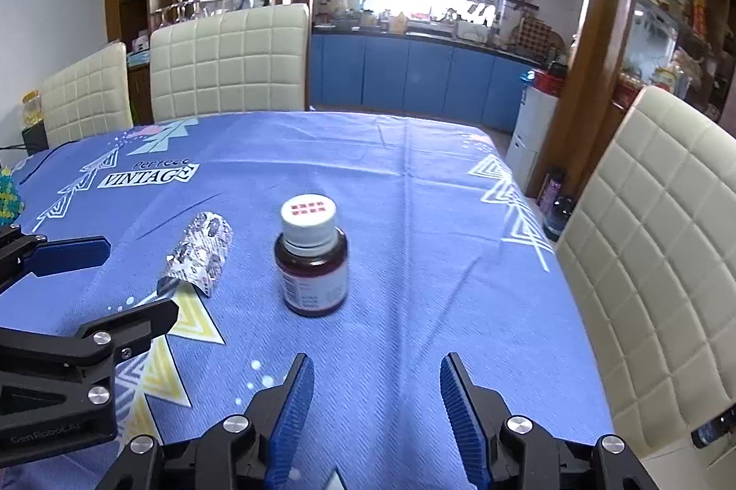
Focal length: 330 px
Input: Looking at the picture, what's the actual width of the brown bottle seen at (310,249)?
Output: 4.3 centimeters
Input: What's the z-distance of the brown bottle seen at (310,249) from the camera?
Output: 17.7 centimeters
